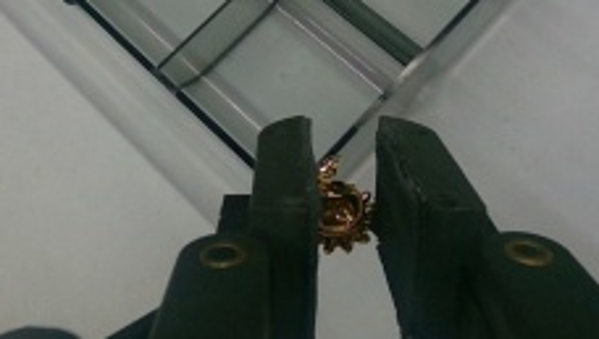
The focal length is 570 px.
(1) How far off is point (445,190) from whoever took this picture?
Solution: 7.9 cm.
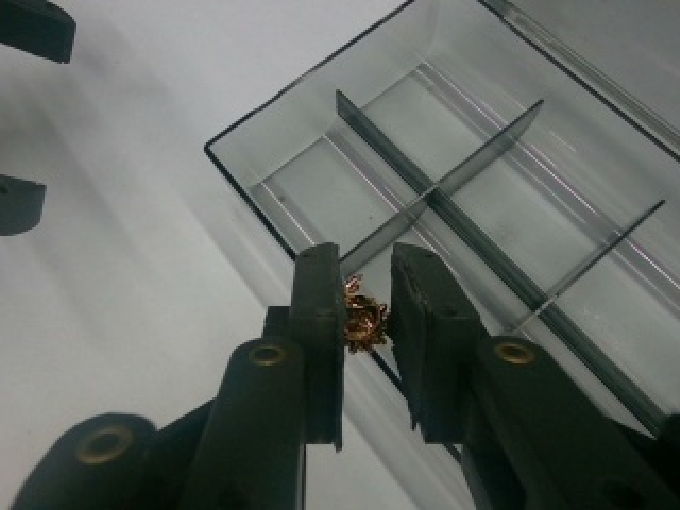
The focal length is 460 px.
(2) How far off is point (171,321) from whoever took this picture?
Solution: 19.4 cm.
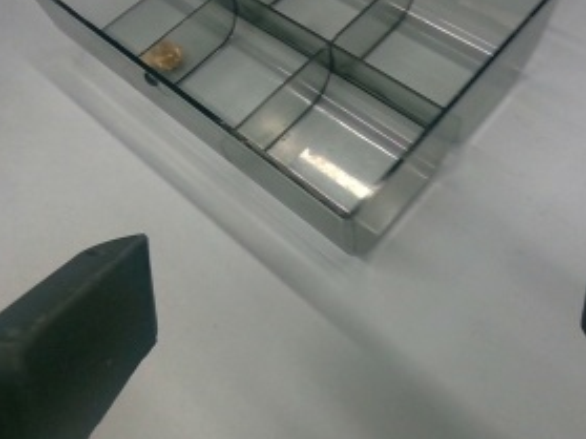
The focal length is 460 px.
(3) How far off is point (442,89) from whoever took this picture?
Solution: 19.2 cm.
